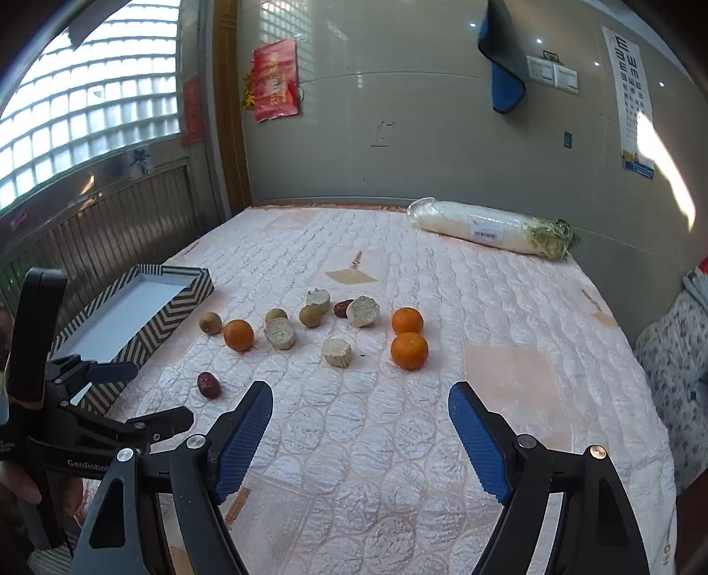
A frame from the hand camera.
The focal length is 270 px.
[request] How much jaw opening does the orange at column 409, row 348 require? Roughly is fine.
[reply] Edge to edge, the orange at column 409, row 348 spans 3 centimeters.
